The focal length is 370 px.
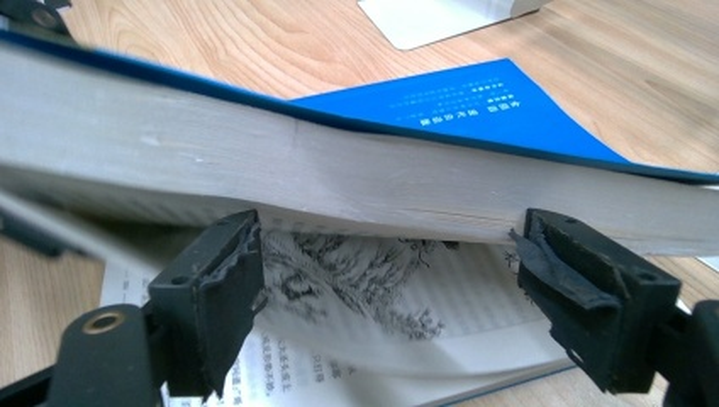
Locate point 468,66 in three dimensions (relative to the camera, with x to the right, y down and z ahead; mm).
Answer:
(67, -84, 225)

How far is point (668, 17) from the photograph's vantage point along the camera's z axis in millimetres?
293

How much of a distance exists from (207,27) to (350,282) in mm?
276

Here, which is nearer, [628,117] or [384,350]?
[384,350]

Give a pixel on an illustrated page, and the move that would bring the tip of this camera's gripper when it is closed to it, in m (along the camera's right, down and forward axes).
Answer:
(356, 272), offset (-0.010, 0.025, 0.059)

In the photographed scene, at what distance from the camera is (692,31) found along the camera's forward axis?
0.921ft

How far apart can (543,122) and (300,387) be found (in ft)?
0.575

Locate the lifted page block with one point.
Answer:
(339, 178)

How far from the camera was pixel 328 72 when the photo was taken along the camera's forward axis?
27.5 centimetres

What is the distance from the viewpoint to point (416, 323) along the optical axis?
16.2 centimetres

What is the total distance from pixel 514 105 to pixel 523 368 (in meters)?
0.133

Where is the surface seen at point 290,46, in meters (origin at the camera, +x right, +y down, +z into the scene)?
(-0.055, -0.127, 0.297)

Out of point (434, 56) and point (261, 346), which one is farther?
point (434, 56)

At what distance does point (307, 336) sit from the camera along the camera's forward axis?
0.165 metres

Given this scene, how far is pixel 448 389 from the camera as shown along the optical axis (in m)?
0.152

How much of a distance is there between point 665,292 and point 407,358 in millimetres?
113

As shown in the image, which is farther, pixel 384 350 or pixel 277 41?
pixel 277 41

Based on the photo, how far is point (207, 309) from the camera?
0.065m

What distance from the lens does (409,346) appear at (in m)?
0.161
